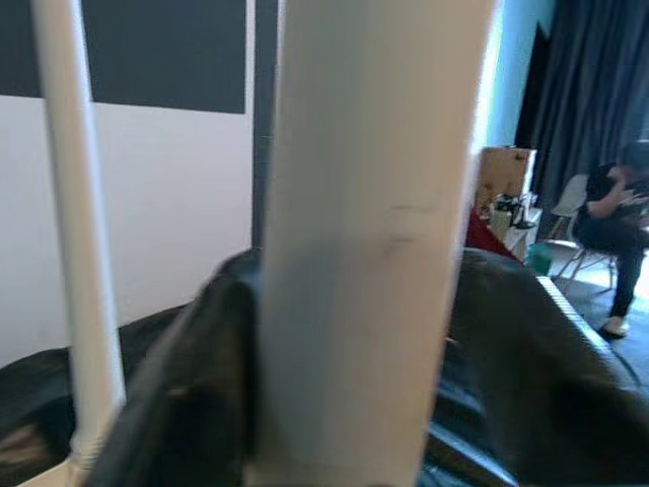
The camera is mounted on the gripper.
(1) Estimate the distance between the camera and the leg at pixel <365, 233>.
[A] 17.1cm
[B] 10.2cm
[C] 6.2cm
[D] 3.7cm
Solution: C
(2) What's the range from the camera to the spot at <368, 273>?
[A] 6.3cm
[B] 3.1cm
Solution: A
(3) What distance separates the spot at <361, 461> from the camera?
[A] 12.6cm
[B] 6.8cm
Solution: B
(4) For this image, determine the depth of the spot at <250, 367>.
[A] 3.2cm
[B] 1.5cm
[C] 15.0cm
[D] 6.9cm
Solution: D
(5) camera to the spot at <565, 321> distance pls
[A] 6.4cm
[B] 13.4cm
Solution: A
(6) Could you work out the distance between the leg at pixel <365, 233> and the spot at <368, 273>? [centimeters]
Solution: 0.6cm
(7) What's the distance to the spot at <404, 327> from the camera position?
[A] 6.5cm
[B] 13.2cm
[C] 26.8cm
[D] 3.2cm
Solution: A
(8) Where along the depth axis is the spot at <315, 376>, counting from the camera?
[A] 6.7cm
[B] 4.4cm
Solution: A
